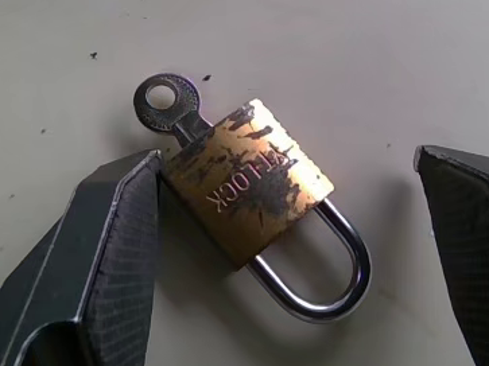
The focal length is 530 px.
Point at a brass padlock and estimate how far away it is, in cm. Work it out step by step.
Position in the image: (240, 174)
Endpoints: (161, 74), (351, 310)
Span in the image = sqrt((351 - 161)**2 + (310 - 74)**2) = 303 px
Physical span ~ 5.6 cm
Depth = focal length * physical span / span in the image = 530 * 5.6 / 303 = 9.8 cm
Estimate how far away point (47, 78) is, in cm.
11.4
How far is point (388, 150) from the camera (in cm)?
11.4
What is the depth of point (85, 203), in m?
0.07
